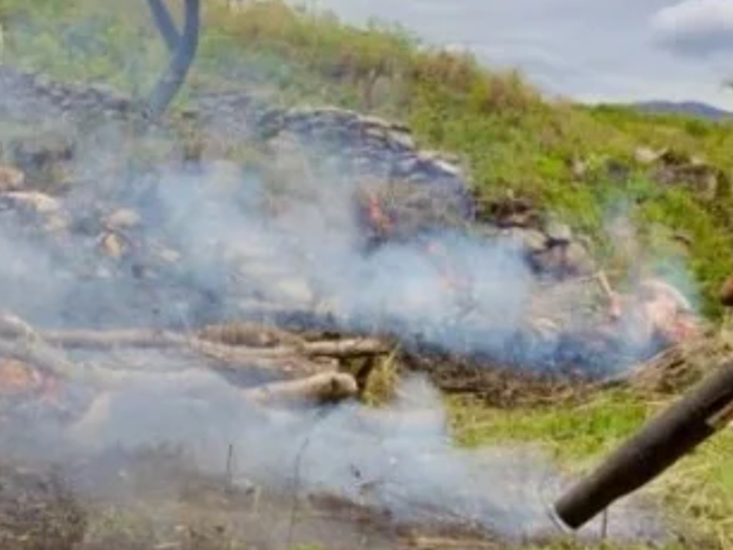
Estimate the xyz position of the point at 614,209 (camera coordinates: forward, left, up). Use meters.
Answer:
(15.41, -2.91, 0.79)

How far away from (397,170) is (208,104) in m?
2.89

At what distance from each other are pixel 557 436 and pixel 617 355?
279 cm

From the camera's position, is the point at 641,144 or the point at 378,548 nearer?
the point at 378,548

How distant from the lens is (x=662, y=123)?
23.2 meters

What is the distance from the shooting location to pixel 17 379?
18.1ft

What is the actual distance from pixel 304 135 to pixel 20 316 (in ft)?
29.4

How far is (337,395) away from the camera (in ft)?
20.7

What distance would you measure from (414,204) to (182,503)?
8.63 m

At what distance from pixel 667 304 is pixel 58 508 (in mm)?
6601

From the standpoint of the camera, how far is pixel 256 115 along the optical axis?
15627 millimetres

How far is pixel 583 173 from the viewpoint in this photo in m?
16.6

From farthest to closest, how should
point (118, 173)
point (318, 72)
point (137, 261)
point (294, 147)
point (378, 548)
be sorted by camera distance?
1. point (318, 72)
2. point (294, 147)
3. point (118, 173)
4. point (137, 261)
5. point (378, 548)

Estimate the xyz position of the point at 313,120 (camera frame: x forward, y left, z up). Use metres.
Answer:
(15.50, 0.66, 1.90)

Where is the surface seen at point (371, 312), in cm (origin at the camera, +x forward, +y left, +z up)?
(907, -2, -26)

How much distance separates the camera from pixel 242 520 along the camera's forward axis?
446cm

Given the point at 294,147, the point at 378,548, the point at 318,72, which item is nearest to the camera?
the point at 378,548

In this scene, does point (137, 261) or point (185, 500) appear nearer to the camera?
point (185, 500)

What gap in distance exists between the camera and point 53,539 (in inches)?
157

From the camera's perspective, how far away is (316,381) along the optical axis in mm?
6176

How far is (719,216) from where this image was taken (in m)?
17.1

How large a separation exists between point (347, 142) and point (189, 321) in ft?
26.2

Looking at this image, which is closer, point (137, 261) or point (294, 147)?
point (137, 261)
